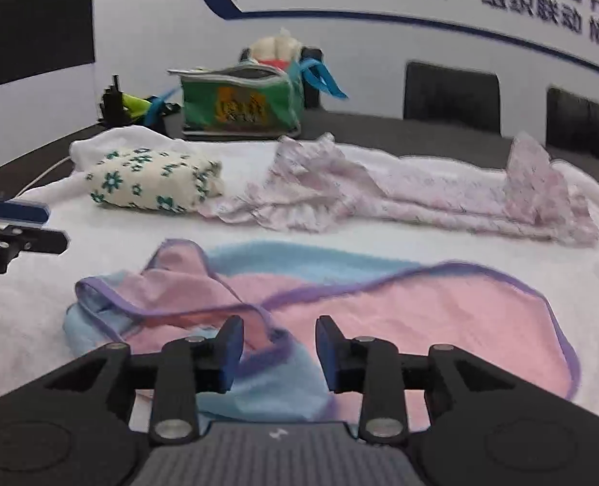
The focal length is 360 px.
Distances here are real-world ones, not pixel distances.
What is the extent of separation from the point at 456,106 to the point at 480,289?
1435 mm

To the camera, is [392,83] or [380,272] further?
[392,83]

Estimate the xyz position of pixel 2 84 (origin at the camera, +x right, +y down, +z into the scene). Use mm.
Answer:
(-1727, -931, 1422)

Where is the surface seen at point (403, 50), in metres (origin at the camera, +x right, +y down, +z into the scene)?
(0.748, -1.340, 2.207)

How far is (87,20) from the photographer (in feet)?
6.272

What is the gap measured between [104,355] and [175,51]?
3.063 m

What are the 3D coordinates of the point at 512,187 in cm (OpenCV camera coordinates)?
(31.9, -8.1, 46.7)

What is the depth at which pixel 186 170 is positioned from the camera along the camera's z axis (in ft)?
1.335

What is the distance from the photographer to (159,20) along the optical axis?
94.70 inches

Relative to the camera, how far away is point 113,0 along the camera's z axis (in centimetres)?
205.2

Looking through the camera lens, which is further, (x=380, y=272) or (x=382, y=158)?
(x=382, y=158)

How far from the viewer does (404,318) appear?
28.0cm

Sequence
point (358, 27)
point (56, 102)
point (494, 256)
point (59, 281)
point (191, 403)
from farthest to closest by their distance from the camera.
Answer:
1. point (358, 27)
2. point (56, 102)
3. point (494, 256)
4. point (59, 281)
5. point (191, 403)

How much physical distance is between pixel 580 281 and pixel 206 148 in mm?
618

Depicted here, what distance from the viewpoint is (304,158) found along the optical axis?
499mm

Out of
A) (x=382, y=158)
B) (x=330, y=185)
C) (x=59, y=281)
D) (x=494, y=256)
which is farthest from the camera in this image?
(x=382, y=158)

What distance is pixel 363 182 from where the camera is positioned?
1.606 feet

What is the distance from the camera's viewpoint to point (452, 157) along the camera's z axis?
0.680 meters

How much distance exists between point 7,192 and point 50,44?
2.005 metres

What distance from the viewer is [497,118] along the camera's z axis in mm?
1401

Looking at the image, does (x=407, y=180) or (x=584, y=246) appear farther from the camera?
(x=407, y=180)

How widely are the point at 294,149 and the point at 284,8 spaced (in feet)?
7.579

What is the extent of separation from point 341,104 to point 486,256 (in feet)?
7.650
